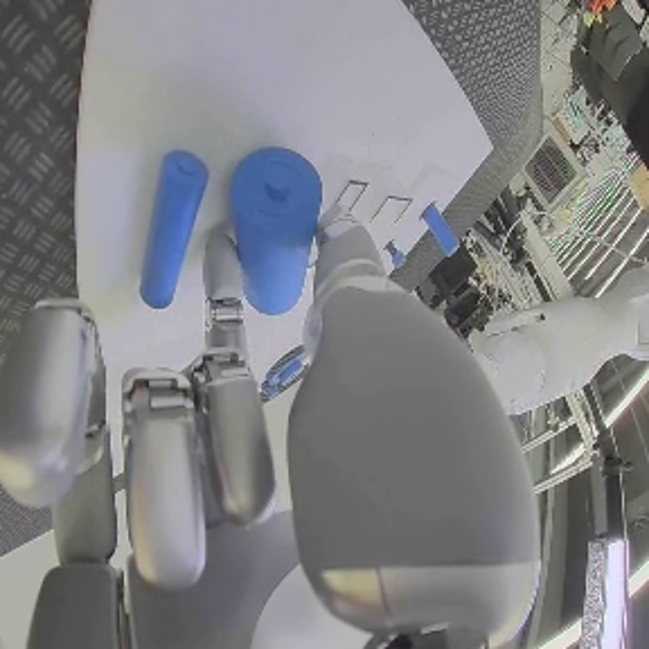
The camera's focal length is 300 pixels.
the blue rod end-to-end length: 0.052 meters.
